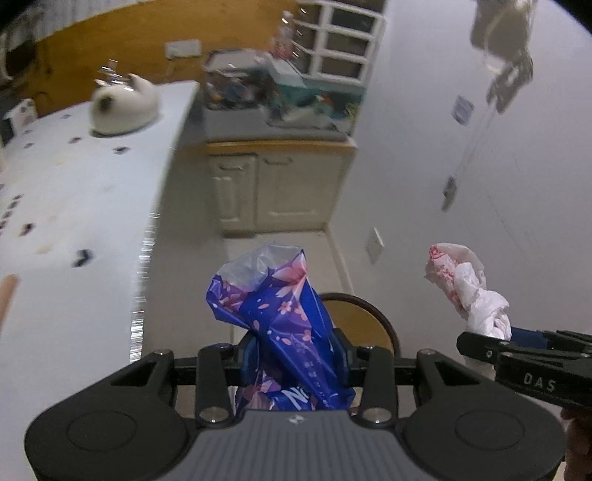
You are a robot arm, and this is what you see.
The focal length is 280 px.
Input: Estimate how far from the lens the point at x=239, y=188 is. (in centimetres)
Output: 105.5
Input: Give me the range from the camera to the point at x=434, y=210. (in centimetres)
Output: 59.7
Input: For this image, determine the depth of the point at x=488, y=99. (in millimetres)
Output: 359
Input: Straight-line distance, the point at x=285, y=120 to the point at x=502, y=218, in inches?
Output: 30.8
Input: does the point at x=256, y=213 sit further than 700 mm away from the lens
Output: yes
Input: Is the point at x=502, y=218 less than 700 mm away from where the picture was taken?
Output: yes
